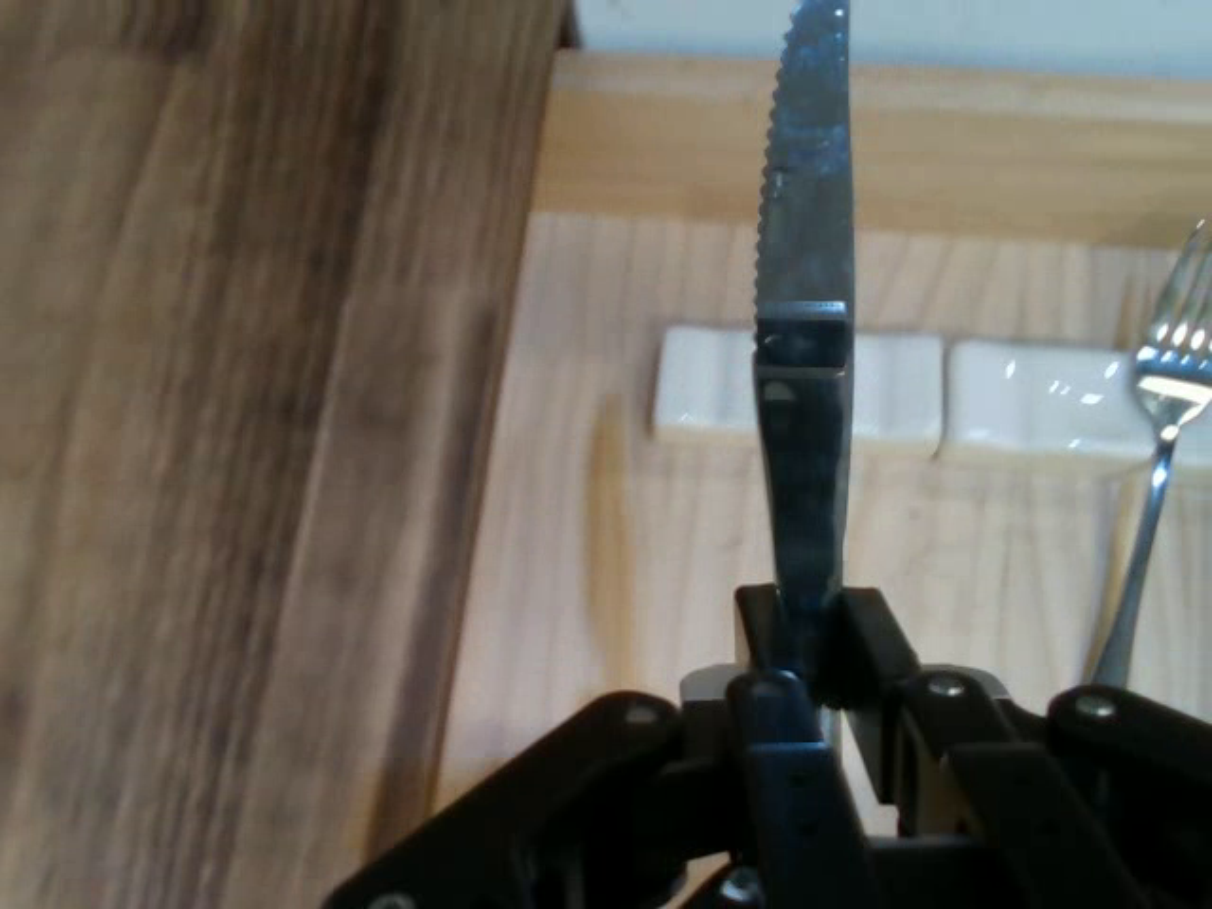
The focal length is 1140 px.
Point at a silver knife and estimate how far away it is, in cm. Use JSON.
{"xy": [805, 228], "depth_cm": 15.4}
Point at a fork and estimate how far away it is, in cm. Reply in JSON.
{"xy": [1171, 370], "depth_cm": 40.7}
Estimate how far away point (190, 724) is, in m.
0.32
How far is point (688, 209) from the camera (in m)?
0.46
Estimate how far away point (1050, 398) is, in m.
0.41
